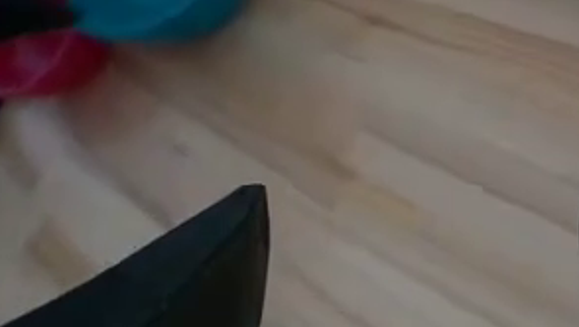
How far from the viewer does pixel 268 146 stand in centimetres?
40.7

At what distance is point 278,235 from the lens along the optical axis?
1.244ft

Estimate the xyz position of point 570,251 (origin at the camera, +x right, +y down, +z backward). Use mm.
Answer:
(132, 42, -293)

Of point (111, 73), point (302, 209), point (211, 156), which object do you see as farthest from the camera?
point (111, 73)

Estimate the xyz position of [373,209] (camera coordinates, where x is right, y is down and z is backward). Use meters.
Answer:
(0.047, 0.025, -0.354)

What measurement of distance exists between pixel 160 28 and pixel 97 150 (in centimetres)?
11.5

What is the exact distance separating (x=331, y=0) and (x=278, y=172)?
4.86 inches

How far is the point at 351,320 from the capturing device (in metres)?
0.337

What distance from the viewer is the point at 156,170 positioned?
0.447 metres

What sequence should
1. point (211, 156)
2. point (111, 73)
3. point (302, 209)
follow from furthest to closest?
point (111, 73)
point (211, 156)
point (302, 209)

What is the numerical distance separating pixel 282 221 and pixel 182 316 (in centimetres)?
31.0

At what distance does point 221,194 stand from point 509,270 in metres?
0.185

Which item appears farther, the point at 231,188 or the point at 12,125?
the point at 12,125

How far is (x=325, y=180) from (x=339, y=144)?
0.023 m

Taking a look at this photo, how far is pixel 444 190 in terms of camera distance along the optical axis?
337 mm

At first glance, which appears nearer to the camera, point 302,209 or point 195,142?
point 302,209

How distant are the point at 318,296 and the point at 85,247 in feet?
0.600

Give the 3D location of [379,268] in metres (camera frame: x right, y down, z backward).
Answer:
(0.048, 0.055, -0.340)

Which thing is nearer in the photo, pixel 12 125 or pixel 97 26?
pixel 97 26

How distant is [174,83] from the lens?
47.0 cm

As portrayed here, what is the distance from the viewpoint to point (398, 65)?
0.379 metres

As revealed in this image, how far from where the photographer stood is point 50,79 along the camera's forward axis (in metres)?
0.477

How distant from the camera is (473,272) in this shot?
31.3cm
